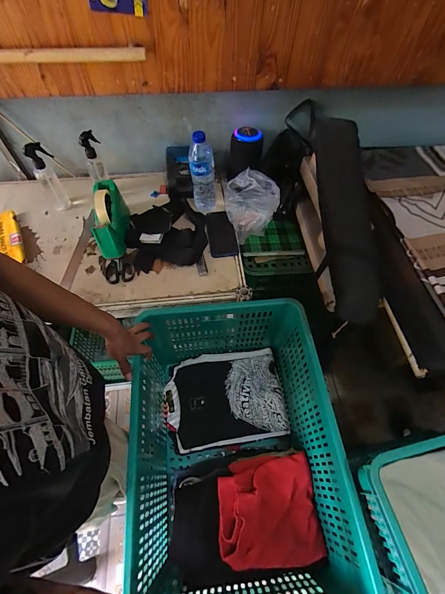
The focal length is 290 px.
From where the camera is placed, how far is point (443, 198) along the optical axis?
0.850 m

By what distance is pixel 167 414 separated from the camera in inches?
35.89

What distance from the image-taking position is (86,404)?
39.3 cm

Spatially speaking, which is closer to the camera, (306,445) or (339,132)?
(306,445)

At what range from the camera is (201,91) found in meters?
0.801

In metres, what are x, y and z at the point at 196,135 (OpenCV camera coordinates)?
(-0.063, -0.392, 0.714)

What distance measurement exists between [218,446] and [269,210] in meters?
0.692

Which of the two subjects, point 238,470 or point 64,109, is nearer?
point 238,470

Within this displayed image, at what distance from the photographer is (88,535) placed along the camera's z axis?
3.484 feet

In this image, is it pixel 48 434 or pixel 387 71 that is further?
pixel 387 71

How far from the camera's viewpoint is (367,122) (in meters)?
0.977

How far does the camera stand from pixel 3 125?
83.8cm

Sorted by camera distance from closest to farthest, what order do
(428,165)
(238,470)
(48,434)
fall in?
(48,434) < (238,470) < (428,165)

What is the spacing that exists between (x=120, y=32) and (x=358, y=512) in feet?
3.702

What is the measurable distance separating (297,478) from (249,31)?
3.565ft

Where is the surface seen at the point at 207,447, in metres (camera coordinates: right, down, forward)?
(-0.044, 0.439, 0.856)

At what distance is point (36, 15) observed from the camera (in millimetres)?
637

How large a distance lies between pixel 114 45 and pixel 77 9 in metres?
0.089

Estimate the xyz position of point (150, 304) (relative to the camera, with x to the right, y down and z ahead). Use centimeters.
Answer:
(-18.3, 1.9, 74.6)

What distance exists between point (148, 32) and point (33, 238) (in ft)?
1.993

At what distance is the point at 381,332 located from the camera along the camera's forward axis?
1.295 metres

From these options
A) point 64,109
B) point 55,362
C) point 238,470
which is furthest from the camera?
point 64,109

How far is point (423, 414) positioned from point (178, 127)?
138.1cm
